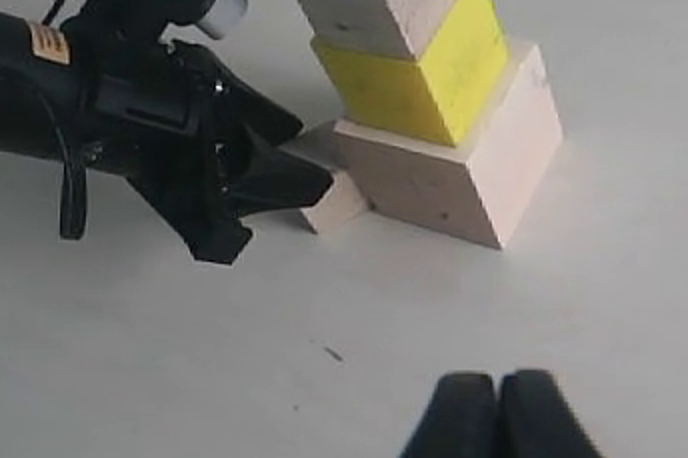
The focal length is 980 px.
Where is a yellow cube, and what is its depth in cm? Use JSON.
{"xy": [429, 99], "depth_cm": 44.2}
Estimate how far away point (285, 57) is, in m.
0.66
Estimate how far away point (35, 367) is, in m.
0.56
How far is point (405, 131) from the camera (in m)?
0.48
